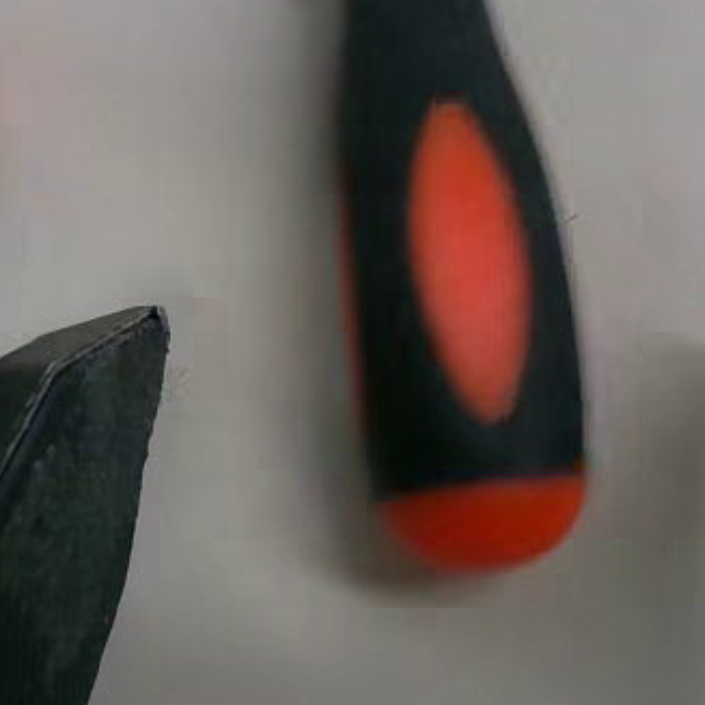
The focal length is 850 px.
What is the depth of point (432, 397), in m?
0.09
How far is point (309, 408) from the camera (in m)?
0.11
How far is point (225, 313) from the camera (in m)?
0.11
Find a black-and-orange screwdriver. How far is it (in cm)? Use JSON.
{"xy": [466, 350], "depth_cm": 9.1}
